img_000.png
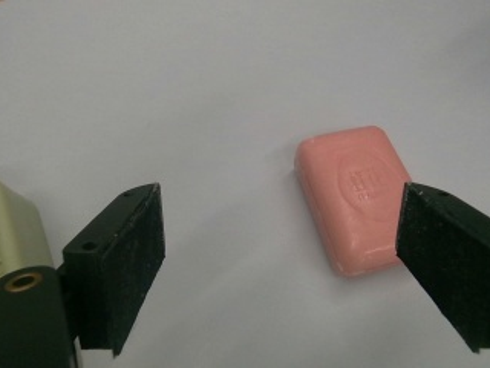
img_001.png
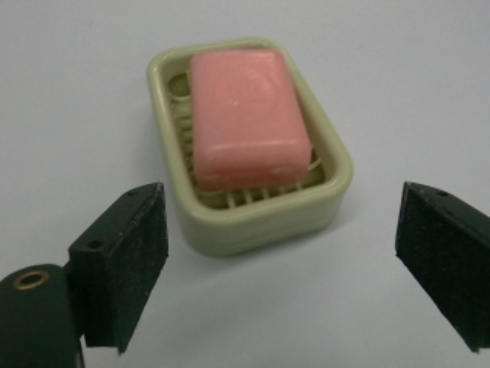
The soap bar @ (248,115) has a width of 5cm.
